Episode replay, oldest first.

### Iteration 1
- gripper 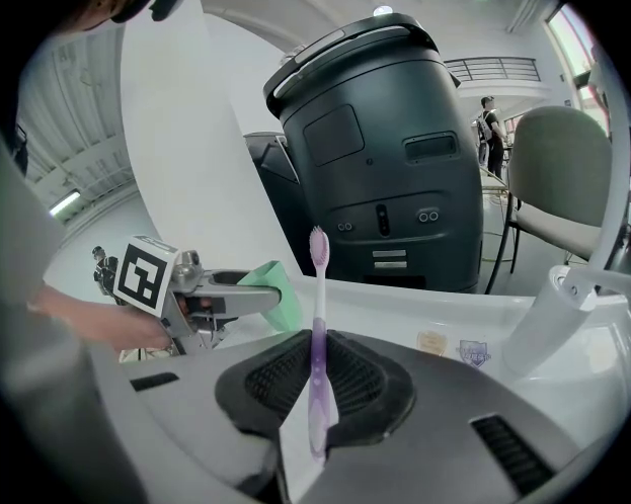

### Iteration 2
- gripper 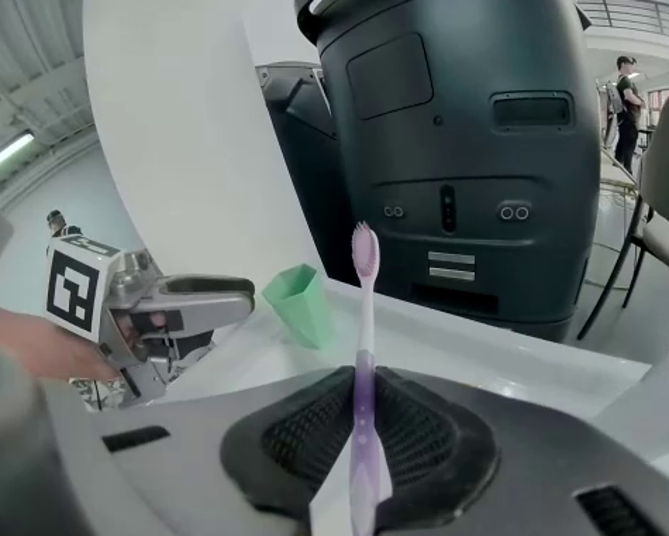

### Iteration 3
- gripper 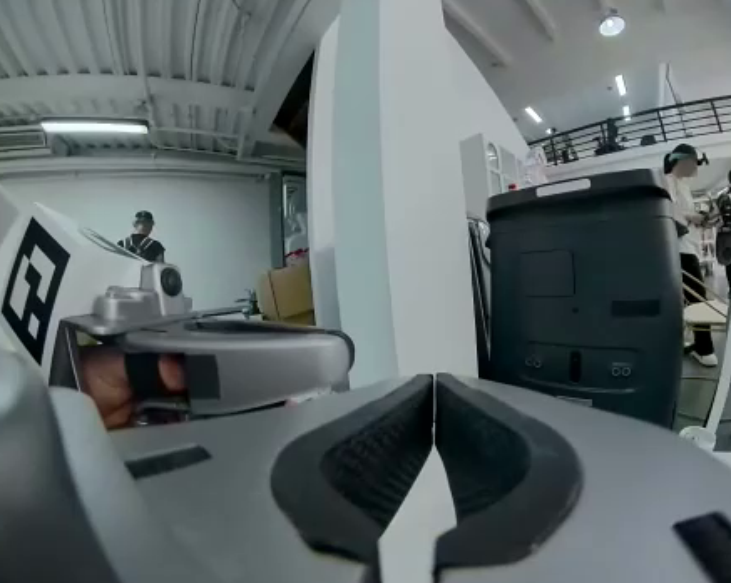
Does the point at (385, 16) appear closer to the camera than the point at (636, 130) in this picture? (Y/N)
Y
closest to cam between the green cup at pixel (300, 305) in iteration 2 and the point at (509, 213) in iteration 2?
the green cup at pixel (300, 305) in iteration 2
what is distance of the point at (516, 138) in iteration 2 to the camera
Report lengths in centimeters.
about 21.3 cm
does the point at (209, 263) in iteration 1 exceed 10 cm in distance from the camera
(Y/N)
Y
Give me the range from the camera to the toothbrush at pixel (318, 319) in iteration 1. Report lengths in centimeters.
about 11.4 cm
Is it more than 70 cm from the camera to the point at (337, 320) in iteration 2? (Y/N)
N
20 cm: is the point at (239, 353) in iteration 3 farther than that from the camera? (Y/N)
N
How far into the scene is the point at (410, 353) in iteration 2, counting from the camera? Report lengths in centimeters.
about 21.5 cm
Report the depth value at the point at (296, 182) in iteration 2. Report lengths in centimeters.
about 64.1 cm
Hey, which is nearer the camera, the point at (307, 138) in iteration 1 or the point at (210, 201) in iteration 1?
the point at (210, 201) in iteration 1
